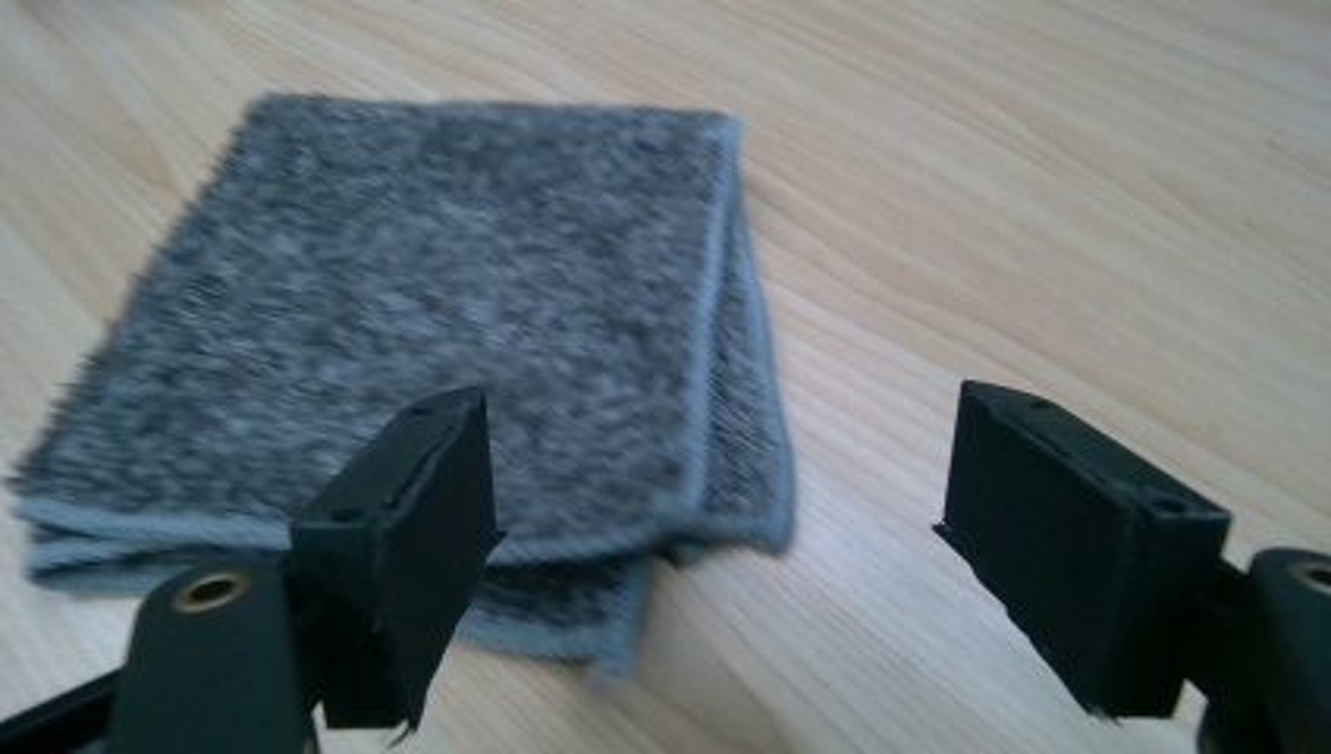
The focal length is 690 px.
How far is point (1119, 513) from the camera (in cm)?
6.6
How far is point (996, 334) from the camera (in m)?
0.198
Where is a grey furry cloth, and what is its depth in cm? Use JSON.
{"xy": [419, 249], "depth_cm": 18.3}
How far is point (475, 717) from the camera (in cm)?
13.3
